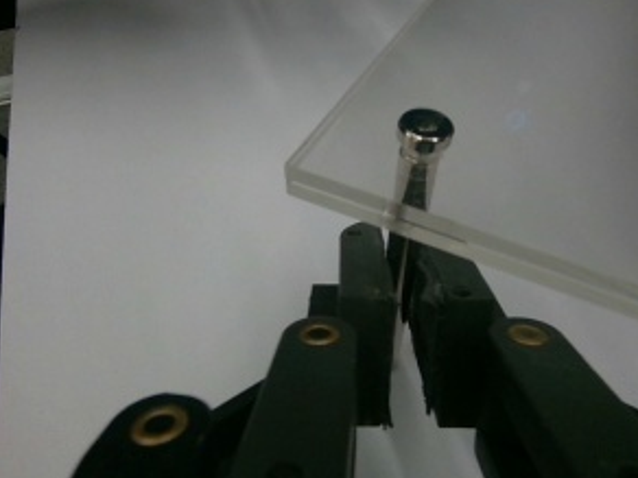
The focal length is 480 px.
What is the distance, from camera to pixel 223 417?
0.06m

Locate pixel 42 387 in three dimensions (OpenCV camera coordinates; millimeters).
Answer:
(-75, 41, 136)

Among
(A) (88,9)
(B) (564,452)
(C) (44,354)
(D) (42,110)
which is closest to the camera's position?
(B) (564,452)

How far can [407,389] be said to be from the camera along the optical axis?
0.11 metres

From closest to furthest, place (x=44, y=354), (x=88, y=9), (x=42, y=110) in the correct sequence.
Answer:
(x=44, y=354) → (x=42, y=110) → (x=88, y=9)

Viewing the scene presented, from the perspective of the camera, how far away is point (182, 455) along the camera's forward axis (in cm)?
5.2

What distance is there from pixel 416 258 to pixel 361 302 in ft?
0.06

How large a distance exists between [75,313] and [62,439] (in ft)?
0.12

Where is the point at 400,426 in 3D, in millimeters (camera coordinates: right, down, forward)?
(19, 43, 109)

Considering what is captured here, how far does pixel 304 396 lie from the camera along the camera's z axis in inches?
2.25

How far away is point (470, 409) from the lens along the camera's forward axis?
0.236ft

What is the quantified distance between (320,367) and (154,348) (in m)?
0.09

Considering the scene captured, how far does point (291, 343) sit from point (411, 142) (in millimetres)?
36

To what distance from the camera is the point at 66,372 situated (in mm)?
138

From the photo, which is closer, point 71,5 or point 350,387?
point 350,387

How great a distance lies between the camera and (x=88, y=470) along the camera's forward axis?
5.1cm

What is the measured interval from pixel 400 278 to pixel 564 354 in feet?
0.10

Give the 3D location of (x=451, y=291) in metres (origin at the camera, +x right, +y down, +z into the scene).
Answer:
(0.020, 0.008, 0.070)

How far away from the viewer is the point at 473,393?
0.07 m

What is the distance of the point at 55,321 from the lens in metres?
0.15

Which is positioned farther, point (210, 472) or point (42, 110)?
point (42, 110)

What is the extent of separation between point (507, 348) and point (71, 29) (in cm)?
23.4

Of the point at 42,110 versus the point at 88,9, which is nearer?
the point at 42,110
